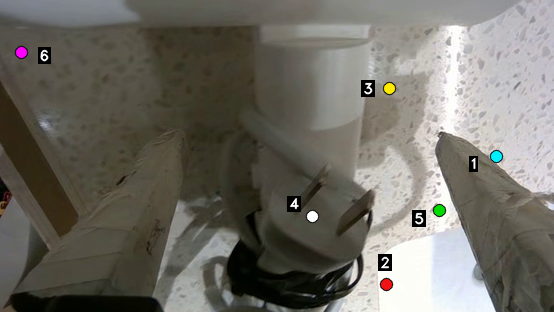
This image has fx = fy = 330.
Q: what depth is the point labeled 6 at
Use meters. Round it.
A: 0.12 metres
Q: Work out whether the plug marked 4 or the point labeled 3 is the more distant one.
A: the point labeled 3
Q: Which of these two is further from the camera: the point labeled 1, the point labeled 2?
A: the point labeled 2
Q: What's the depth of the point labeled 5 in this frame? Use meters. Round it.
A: 0.18 metres
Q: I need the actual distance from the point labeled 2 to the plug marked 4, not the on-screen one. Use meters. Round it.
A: 0.14 metres
